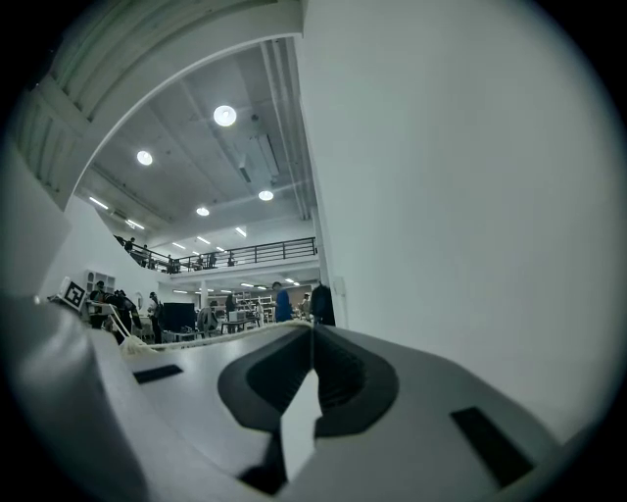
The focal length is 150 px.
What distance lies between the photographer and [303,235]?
24.088 feet

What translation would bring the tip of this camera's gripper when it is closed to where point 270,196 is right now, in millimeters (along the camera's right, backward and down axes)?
(-1863, -5784, -2295)

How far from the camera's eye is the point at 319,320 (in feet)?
11.09

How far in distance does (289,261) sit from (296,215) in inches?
111.31

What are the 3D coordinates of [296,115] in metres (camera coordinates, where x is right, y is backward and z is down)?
(-0.449, -2.782, -3.212)

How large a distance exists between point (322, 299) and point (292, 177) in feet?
13.43

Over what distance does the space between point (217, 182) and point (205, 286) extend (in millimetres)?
5073

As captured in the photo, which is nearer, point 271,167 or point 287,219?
point 271,167

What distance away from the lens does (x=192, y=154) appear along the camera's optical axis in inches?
156.34

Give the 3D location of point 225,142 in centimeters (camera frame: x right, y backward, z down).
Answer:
(-310.5, -398.8, -372.1)

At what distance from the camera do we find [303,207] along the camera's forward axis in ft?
21.63

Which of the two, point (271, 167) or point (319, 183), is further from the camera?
point (271, 167)

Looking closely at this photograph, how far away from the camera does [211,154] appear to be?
13.899ft

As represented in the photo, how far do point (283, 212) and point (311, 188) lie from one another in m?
2.94

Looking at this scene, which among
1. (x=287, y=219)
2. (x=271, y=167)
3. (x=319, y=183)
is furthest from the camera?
(x=287, y=219)

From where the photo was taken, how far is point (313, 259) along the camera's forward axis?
6.28m

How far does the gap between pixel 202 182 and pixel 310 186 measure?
15.944 feet

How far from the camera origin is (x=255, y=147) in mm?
3953

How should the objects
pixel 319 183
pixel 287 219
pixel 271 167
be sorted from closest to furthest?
1. pixel 319 183
2. pixel 271 167
3. pixel 287 219

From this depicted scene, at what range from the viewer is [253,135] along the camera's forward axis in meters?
3.96

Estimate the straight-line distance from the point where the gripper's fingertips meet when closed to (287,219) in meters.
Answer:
8.24

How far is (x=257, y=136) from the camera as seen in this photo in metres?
3.67

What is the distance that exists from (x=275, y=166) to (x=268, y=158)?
0.43 m

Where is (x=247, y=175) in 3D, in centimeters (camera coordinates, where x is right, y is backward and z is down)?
(-216.4, -417.5, -238.4)
